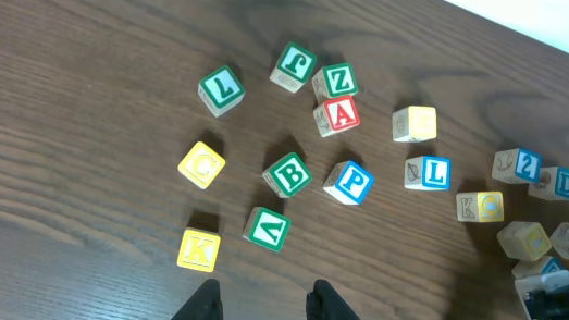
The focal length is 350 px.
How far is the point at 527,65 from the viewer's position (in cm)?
43.7

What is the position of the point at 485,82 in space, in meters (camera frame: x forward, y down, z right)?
(0.418, -0.088, 0.228)

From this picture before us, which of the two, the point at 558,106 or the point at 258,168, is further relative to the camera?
the point at 558,106

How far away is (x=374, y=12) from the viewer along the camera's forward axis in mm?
390

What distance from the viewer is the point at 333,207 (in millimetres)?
351

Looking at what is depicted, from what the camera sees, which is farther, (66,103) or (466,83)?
(466,83)

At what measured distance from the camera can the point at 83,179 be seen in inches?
11.56

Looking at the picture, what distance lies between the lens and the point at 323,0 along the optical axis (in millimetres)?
376

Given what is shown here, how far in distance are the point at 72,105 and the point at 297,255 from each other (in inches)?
9.63

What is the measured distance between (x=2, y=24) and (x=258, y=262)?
30.7 centimetres

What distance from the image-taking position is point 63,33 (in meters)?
0.30

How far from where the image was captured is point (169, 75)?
12.76 inches

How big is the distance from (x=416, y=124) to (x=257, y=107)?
0.508 feet

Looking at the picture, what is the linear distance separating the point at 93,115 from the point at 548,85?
0.51m

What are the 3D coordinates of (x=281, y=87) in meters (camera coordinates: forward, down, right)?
(0.352, -0.071, -0.004)

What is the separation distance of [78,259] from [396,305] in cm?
30.2

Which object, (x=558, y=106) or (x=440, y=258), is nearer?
(x=440, y=258)

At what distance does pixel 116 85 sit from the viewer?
31.1 centimetres

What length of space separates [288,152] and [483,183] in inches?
8.84

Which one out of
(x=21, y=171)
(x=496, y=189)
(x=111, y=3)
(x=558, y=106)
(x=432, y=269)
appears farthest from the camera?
(x=558, y=106)

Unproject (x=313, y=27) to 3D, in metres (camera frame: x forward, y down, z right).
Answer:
(0.369, -0.135, 0.029)

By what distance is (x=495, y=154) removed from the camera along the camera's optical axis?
41.0cm

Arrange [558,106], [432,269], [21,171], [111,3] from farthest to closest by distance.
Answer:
1. [558,106]
2. [432,269]
3. [111,3]
4. [21,171]
